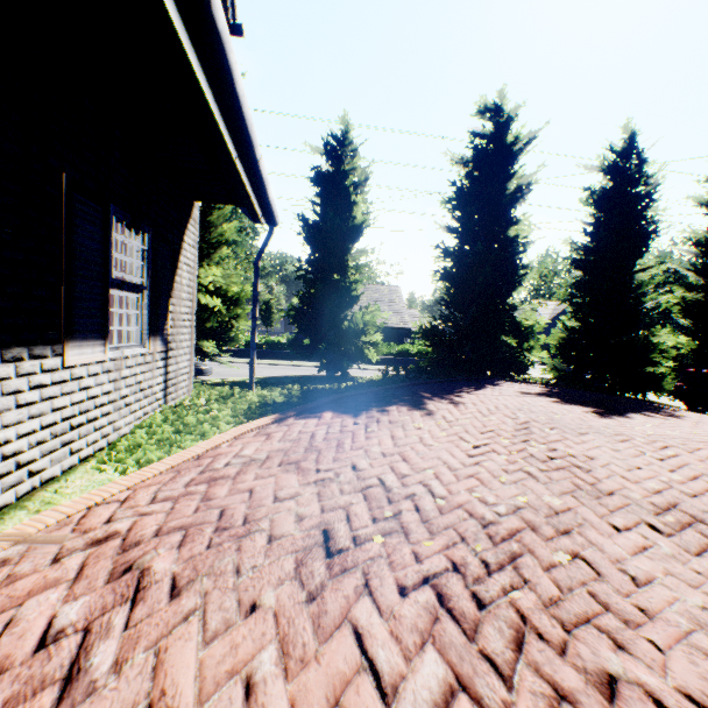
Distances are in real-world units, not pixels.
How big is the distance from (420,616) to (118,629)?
1.46 meters

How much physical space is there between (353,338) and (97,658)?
1174cm

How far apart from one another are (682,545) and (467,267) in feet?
39.4

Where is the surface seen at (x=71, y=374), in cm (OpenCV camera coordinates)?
(-254, 19, 338)

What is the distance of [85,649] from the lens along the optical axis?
5.38 feet

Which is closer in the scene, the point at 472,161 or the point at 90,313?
the point at 90,313

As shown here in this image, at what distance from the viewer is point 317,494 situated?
10.3ft

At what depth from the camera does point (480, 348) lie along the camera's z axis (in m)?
12.8

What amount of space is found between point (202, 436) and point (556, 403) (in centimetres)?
672

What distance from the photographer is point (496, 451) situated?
435cm

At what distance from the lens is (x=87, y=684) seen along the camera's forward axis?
4.87 ft

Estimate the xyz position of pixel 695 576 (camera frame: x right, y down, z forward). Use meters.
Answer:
(2.12, 1.39, 2.28)

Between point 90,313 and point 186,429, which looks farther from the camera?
point 186,429

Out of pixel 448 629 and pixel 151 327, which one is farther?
pixel 151 327

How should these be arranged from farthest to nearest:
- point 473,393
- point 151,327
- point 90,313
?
point 473,393
point 151,327
point 90,313

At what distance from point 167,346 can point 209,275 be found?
752cm

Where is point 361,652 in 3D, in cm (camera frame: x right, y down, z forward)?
(4, 136, 168)

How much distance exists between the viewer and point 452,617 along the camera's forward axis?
1908 millimetres

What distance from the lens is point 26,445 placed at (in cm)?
287

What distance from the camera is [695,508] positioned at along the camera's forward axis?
314 cm

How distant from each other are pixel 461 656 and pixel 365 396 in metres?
5.44

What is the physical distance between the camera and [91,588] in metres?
2.00

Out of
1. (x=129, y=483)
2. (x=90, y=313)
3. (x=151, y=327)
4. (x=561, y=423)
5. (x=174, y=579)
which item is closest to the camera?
(x=174, y=579)
